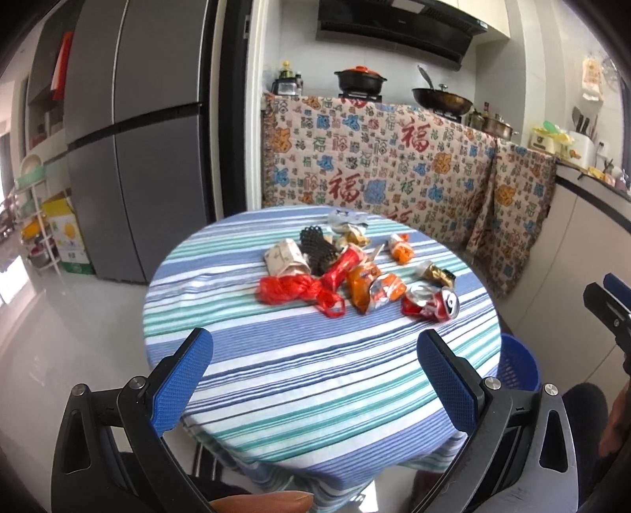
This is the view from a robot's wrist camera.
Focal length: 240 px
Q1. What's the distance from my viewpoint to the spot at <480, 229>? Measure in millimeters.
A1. 895 millimeters

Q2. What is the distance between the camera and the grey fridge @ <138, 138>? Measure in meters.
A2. 0.580 meters

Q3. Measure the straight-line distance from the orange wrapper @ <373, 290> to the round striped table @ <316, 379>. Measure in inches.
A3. 5.6 inches

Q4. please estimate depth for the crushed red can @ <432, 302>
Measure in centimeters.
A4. 31.9 centimeters

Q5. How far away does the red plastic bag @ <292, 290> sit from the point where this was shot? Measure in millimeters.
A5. 333 millimeters

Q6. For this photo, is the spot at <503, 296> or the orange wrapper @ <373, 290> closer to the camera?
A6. the orange wrapper @ <373, 290>

